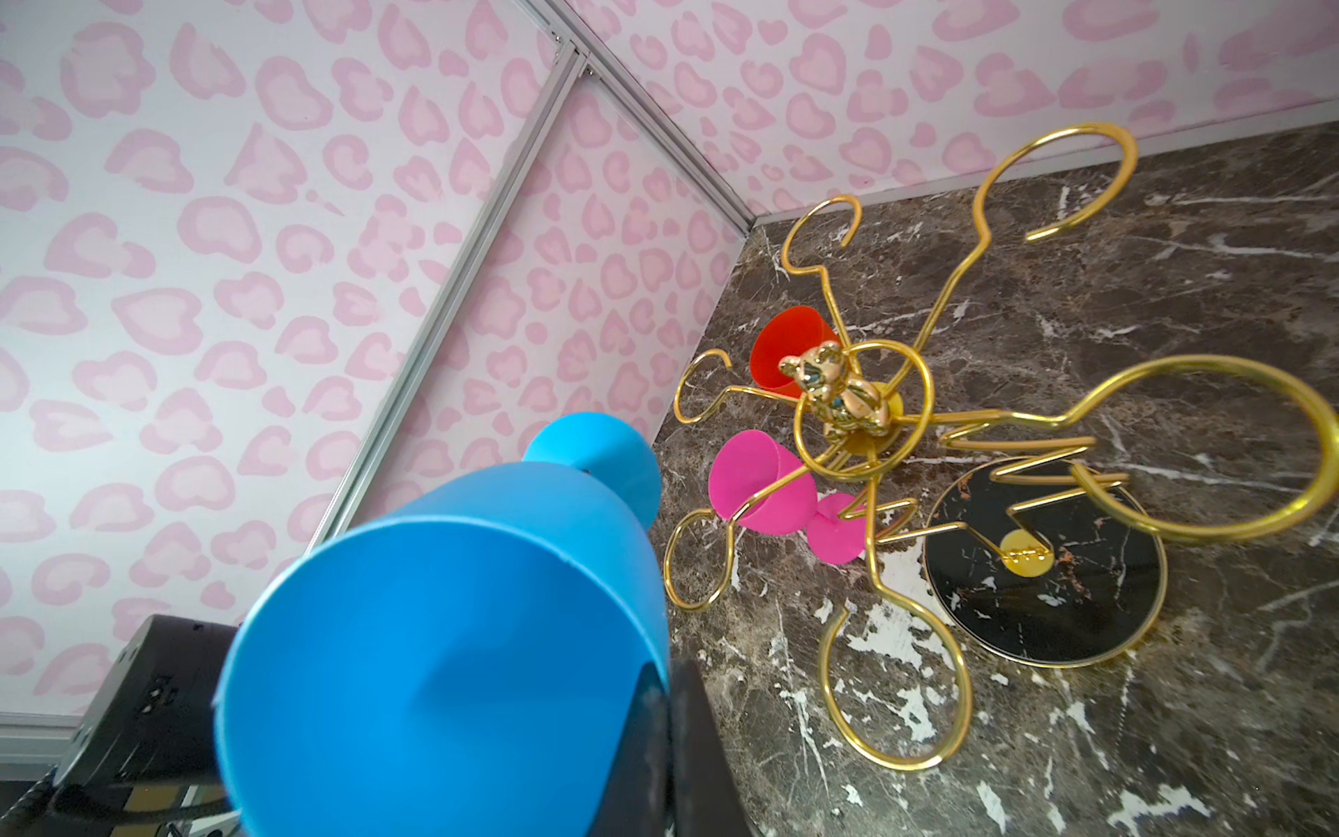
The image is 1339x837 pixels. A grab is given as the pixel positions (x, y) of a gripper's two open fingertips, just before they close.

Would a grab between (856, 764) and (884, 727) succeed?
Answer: Yes

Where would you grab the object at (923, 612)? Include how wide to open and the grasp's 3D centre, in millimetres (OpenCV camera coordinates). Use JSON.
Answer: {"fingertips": [[929, 701], [970, 797]], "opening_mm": 61, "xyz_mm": [227, 245, 375]}

